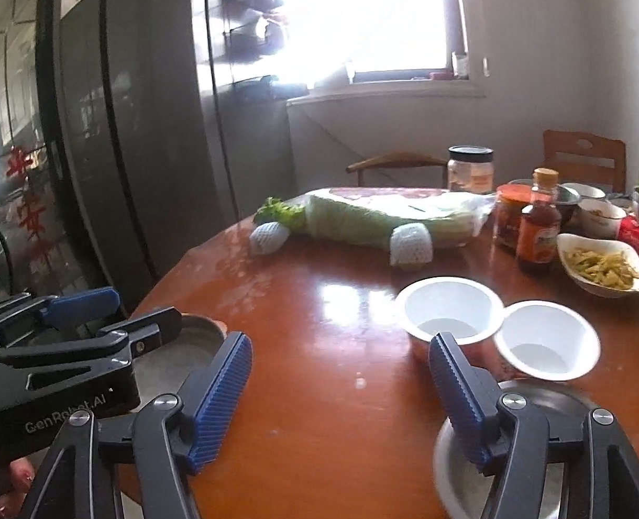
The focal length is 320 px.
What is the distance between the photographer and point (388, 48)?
1.27 meters

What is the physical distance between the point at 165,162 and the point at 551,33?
5.564 ft

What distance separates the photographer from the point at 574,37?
2.775ft

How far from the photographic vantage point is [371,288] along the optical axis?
439 mm

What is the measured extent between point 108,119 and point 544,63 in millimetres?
1870

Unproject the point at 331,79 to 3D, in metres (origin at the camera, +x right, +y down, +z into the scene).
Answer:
(0.043, -0.847, 1.362)

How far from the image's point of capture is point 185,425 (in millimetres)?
71

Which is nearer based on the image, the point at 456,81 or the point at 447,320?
the point at 447,320

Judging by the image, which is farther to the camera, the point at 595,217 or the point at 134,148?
the point at 134,148

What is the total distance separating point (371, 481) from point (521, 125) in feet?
4.92

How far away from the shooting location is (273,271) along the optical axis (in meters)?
0.51

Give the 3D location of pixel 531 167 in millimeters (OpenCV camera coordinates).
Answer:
(977, -428, 1224)

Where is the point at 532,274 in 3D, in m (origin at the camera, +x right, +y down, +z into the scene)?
(0.315, 0.024, 0.404)

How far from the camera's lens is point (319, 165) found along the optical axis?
1.53 m

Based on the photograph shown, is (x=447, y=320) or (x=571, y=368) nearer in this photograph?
(x=571, y=368)

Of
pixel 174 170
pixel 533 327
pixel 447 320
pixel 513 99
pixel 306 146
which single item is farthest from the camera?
pixel 306 146

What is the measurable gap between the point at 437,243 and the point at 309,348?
25.8cm

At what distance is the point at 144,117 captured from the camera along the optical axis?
37.48 inches

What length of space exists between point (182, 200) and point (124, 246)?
520 mm

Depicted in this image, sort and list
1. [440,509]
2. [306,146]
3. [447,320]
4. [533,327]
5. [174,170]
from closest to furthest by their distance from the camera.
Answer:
[440,509]
[533,327]
[447,320]
[174,170]
[306,146]

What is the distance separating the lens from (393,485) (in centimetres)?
19.9

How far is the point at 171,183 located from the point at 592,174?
5.351 feet

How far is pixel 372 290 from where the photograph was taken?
1.422 feet
